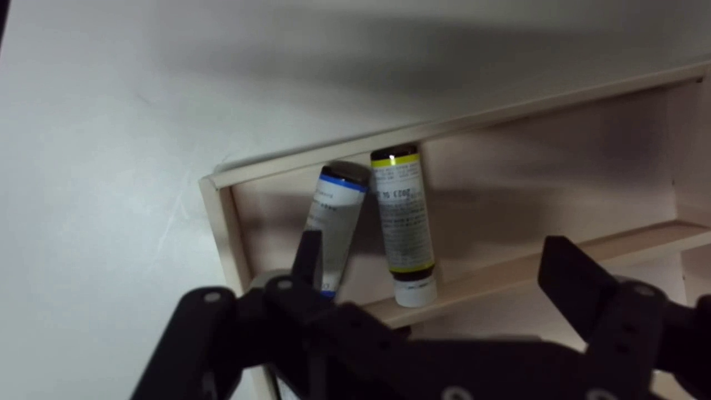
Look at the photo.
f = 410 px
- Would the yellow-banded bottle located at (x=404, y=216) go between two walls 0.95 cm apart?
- no
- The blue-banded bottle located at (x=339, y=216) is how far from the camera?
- roughly 18.8 cm
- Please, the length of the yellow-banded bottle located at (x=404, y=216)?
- roughly 8.0 cm
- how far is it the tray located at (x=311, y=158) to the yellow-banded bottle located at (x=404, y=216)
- roughly 5.2 cm
